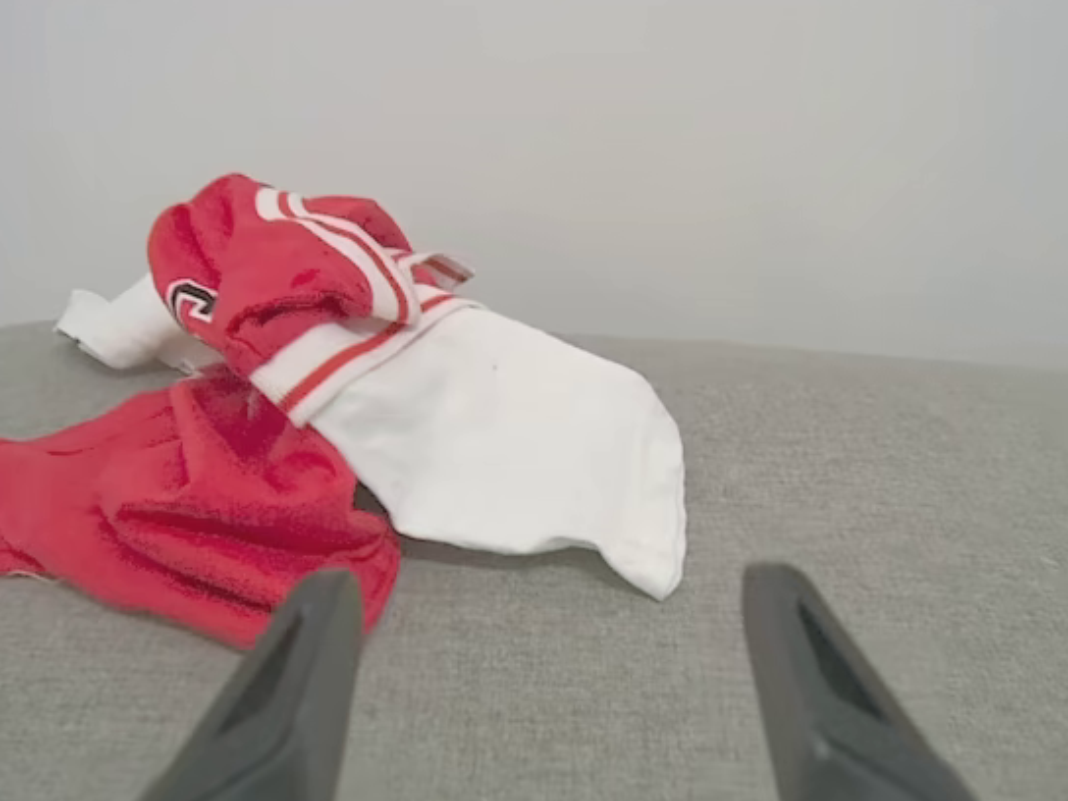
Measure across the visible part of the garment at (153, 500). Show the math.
True size ~ 6.9 cm
Endpoints: (128, 608), (181, 382)
Apparent size = sqrt((181 - 128)**2 + (608 - 382)**2) = 232 px
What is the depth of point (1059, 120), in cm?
56.6
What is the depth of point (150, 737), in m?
0.230
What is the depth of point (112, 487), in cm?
25.4
